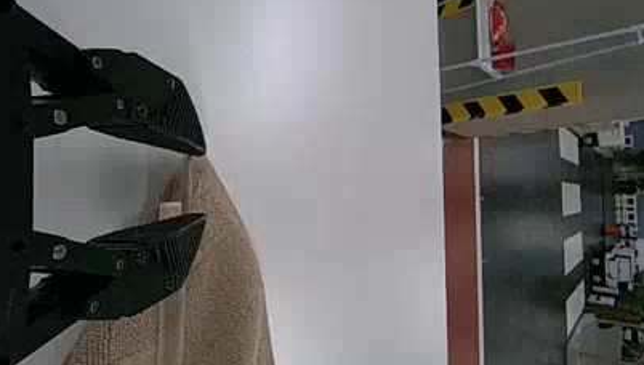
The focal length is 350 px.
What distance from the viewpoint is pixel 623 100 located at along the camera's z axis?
1.619 meters

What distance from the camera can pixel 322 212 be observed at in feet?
1.074

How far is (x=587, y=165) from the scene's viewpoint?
24.956ft

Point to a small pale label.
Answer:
[170, 208]

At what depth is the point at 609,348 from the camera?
7001mm

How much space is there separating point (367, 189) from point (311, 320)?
0.144 metres

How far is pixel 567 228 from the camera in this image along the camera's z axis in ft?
18.710

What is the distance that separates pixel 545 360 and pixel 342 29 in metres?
5.355

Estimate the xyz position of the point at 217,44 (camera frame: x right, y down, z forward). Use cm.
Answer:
(-7.9, -10.5, 26.2)

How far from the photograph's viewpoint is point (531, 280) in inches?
155.83

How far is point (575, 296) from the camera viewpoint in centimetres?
599.6

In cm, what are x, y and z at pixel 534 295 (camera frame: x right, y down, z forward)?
(248.2, 132.2, 400.5)

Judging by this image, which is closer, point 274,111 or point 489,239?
point 274,111

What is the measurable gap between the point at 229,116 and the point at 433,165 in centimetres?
30.5

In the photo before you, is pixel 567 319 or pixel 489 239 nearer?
pixel 489 239

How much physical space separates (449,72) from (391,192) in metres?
1.809

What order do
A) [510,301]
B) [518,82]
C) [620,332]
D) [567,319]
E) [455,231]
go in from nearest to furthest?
1. [518,82]
2. [455,231]
3. [510,301]
4. [567,319]
5. [620,332]

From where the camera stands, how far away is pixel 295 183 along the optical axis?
0.307 metres
